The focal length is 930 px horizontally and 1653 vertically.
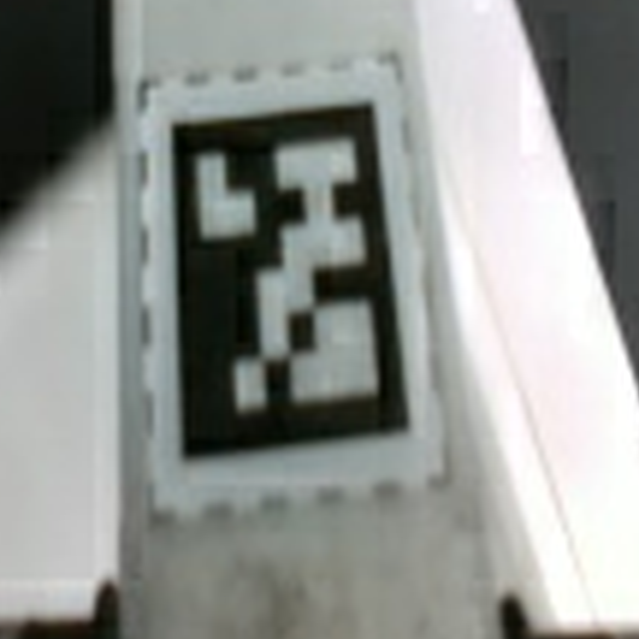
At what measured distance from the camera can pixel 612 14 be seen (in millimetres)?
215

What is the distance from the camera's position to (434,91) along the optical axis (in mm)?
179

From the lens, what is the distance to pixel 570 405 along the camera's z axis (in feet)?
0.635

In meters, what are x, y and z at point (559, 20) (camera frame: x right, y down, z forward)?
(0.054, -0.038, 0.213)

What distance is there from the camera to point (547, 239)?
0.612 ft

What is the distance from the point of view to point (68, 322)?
191 mm

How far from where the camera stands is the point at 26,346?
0.189 m

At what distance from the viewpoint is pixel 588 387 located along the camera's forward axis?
19.4 cm

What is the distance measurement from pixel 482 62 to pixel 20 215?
0.319 feet

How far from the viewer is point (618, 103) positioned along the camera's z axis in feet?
0.715

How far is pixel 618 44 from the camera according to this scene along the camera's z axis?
21.6cm

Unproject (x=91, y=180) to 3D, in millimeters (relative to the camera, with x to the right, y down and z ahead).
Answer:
(-48, -16, 195)

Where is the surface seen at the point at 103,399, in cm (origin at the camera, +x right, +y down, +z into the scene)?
(-4.6, 1.0, 19.6)
